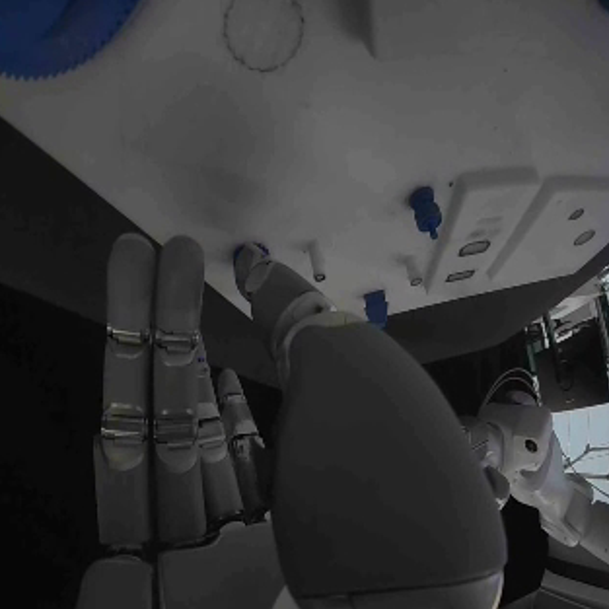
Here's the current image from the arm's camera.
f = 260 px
**Question:** Depth to the spot at (242, 214), please. Roughly is fine.
**Answer:** Estimated at 13 cm.

**Question:** For this photo, is the spot at (216, 271) or the spot at (228, 220) closer to the camera?
**Answer:** The spot at (228, 220) is nearer.

**Question:** Let me check the distance from the spot at (242, 214) to the spot at (358, 290). Roughly is fine.
**Answer:** roughly 13 cm

